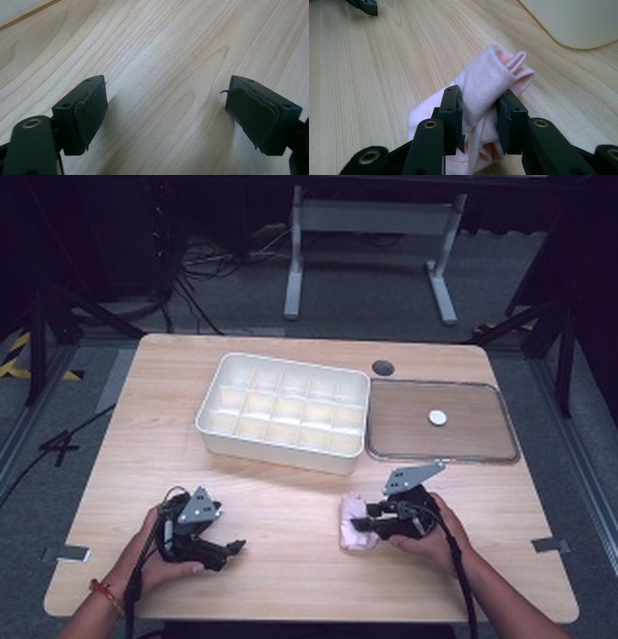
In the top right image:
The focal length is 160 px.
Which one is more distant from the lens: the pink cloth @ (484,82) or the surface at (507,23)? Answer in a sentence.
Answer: Of the two, the pink cloth @ (484,82) and the surface at (507,23), the farther is the surface at (507,23).
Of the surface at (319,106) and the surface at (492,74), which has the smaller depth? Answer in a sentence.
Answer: In this photo, of the surface at (319,106) and the surface at (492,74), the one closer to the camera is the surface at (492,74).
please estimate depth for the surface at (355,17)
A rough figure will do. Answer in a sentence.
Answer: Relative to the camera, the surface at (355,17) sits at a depth of 222 millimeters.
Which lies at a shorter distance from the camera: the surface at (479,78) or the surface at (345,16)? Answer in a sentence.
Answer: For the surface at (479,78) versus the surface at (345,16), closer to the camera is the surface at (479,78).
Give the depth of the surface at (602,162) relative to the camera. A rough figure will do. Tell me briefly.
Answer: The surface at (602,162) is at a depth of 53 millimeters.
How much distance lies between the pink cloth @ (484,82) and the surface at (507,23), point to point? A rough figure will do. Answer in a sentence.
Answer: From the pink cloth @ (484,82) to the surface at (507,23) it is 105 millimeters.
